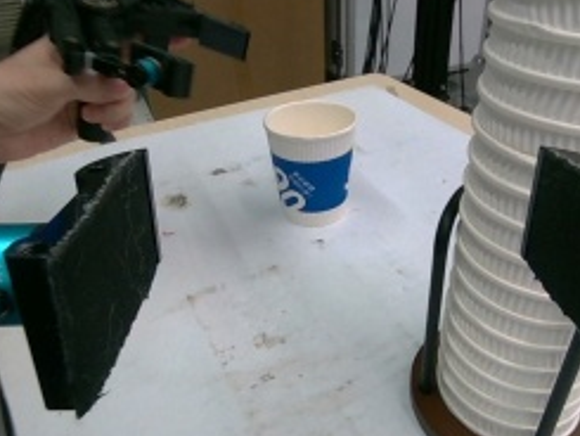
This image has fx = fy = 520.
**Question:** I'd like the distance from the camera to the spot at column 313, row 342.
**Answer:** 34.4 cm.

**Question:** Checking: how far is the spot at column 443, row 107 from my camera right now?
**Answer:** 68.6 cm.

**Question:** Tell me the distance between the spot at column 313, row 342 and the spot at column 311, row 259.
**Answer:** 9.0 cm.

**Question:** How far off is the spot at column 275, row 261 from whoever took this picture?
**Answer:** 42.0 cm.

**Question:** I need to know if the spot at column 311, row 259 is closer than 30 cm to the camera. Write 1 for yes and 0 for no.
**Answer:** 0

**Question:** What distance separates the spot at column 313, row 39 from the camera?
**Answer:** 206.7 cm.

